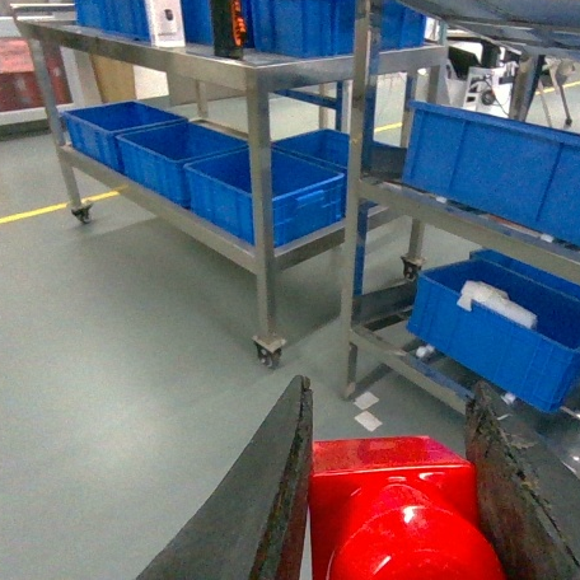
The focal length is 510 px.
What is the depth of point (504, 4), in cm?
87.3
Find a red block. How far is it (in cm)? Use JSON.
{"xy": [394, 509], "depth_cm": 8.4}
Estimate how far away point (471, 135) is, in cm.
99.2
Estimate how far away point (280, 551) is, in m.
0.063
